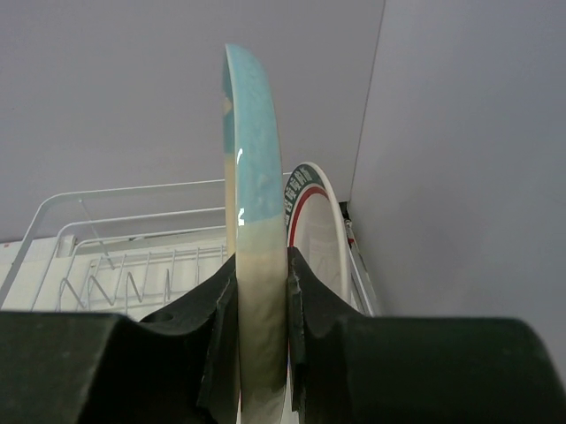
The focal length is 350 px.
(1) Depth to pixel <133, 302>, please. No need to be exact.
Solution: About 41 cm.
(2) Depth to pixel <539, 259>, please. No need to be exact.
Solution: About 20 cm.
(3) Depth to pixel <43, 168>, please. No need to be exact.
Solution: About 42 cm.
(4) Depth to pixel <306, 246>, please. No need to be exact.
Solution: About 36 cm.
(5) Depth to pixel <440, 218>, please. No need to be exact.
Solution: About 29 cm.
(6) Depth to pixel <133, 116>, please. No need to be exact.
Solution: About 39 cm.
